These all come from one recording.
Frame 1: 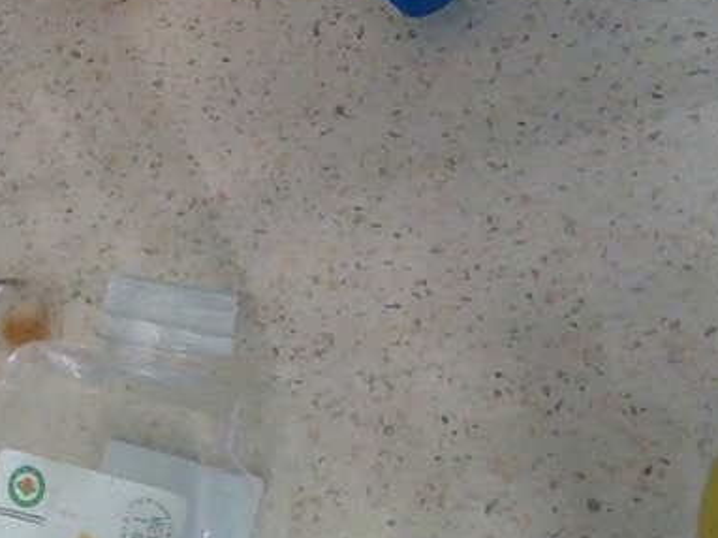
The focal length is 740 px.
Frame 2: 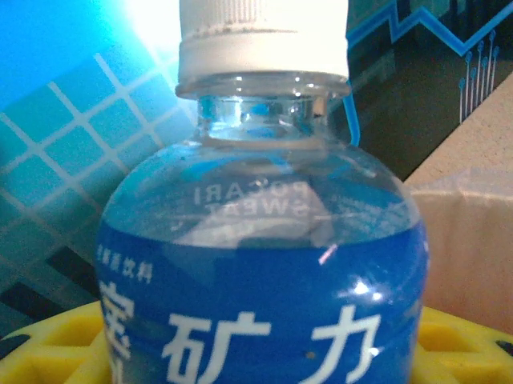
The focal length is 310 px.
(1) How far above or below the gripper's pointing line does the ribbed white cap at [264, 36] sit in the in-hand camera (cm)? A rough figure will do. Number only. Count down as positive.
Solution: -7
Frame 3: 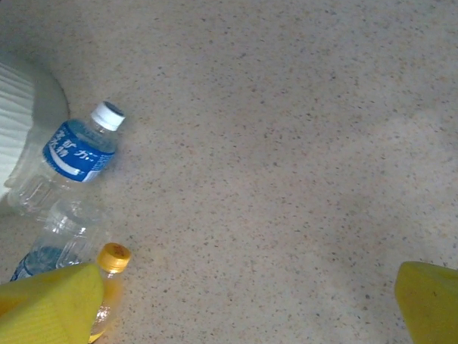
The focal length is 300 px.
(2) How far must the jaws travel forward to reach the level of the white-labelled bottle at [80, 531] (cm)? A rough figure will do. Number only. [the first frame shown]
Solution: 7
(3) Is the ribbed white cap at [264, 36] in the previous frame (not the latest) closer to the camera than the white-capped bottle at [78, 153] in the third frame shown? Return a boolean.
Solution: true
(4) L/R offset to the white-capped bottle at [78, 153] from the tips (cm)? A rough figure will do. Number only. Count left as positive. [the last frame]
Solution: +18
